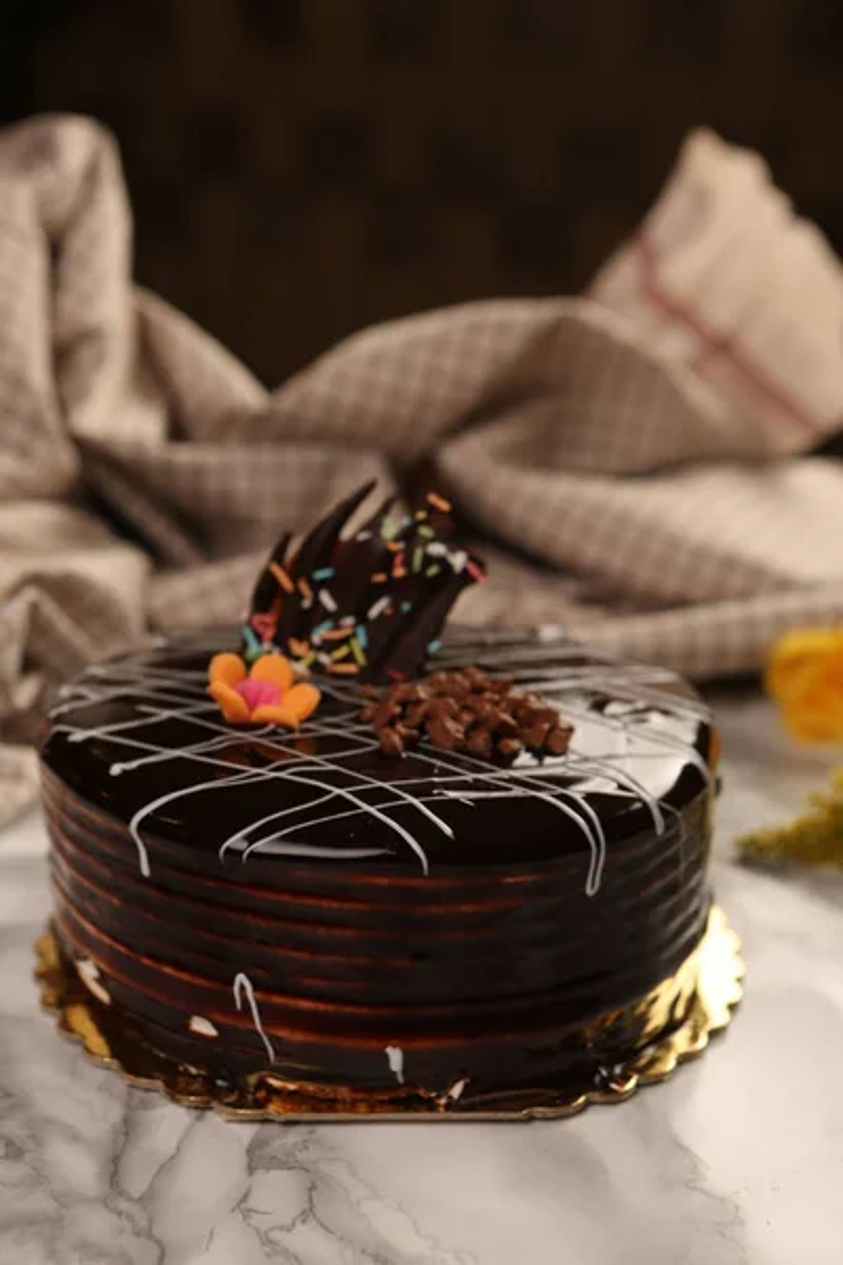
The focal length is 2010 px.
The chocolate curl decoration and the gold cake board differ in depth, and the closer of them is the gold cake board.
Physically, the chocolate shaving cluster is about 6.4cm in length.
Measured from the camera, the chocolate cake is 55.5cm away.
